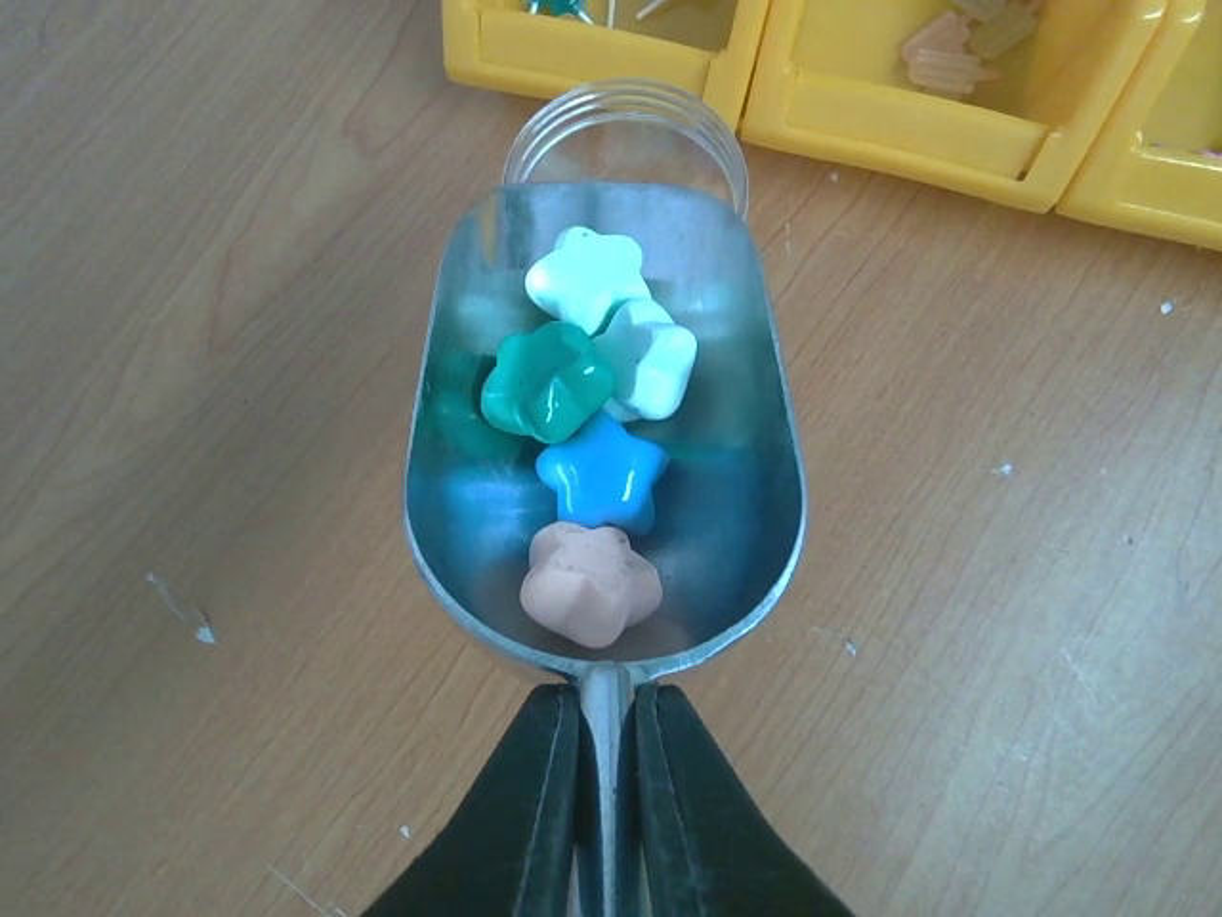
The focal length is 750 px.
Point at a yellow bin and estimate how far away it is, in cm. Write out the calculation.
Location: (833, 96)
Endpoints: (747, 106), (1112, 106)
Span in pixels = 1112 − 747 = 365 px
True span ≈ 12.2 cm
Depth = focal length × true span / span in pixels = 750 × 12.2 / 365 = 25.1 cm
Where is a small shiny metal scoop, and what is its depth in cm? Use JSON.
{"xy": [722, 545], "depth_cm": 11.8}
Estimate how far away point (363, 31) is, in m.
0.336
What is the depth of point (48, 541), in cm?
29.8
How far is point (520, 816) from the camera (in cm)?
6.1
